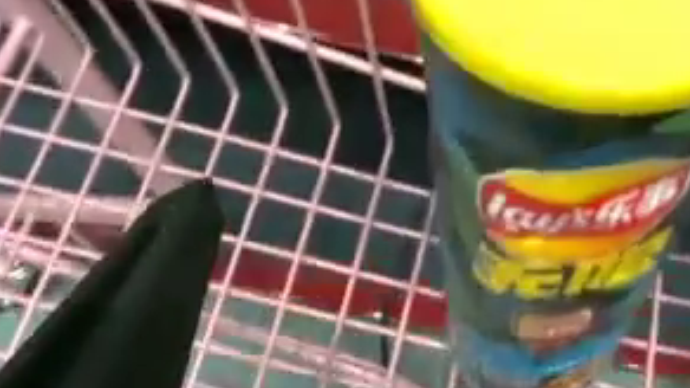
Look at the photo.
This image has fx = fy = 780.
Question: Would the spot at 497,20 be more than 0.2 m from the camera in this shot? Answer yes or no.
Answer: No

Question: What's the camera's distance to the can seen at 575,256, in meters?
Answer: 0.159 m

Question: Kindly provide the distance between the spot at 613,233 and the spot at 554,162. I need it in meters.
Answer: 0.029 m

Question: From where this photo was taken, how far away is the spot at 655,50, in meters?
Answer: 0.113 m

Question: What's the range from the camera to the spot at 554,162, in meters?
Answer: 0.133 m

